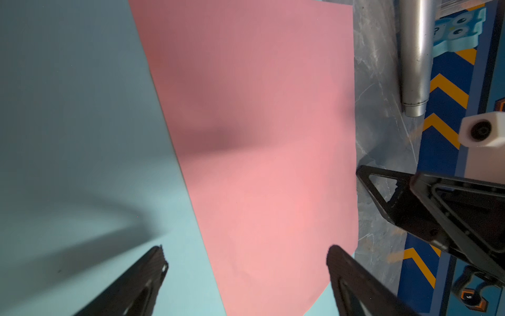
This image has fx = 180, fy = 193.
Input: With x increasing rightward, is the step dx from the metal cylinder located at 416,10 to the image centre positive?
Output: no
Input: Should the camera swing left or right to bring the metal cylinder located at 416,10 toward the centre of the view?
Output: right
